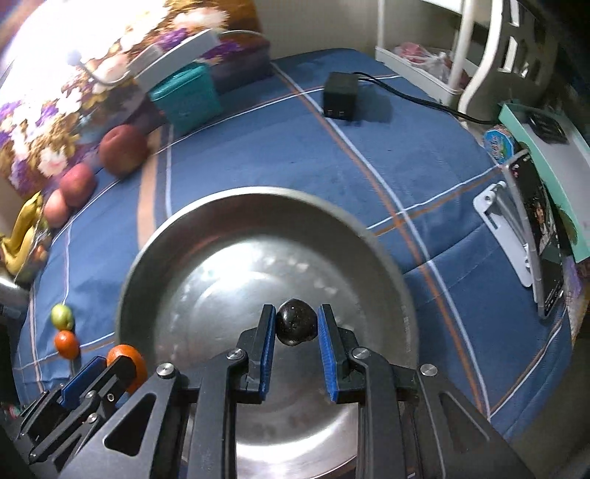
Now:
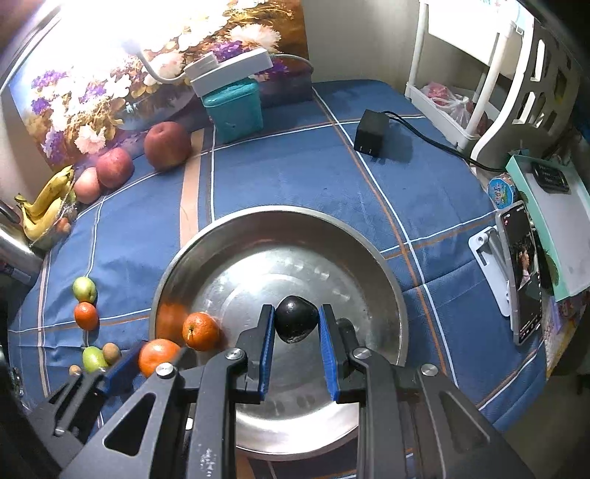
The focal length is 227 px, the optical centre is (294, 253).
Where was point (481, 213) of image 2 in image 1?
[481, 169]
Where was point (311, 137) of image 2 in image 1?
[273, 111]
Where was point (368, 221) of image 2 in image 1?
[349, 193]
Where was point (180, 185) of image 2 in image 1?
[138, 189]
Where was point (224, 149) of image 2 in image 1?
[181, 142]
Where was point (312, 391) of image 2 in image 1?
[305, 408]
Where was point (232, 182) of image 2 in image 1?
[189, 174]
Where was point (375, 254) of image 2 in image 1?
[361, 233]
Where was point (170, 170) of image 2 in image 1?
[129, 175]
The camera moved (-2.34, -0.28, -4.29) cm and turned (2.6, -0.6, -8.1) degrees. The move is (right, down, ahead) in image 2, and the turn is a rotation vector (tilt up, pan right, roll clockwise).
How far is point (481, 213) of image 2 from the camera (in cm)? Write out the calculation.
Same point in image 1: (481, 169)
Lens distortion: too large to triangulate
Depth ≈ 23.1 cm
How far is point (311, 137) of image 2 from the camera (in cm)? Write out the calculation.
Same point in image 1: (273, 111)
Lens distortion: too large to triangulate
Depth ≈ 29.9 cm
